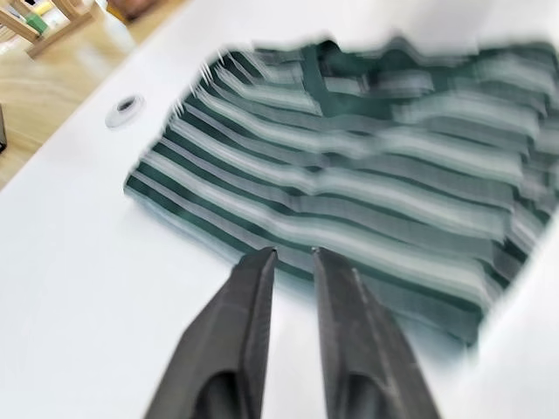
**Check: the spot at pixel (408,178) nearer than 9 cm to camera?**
no

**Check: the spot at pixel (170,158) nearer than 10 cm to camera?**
no

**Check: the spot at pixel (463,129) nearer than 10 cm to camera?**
no

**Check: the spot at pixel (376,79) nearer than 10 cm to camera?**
no

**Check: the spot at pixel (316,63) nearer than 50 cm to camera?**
yes

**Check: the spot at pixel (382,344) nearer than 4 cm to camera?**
no

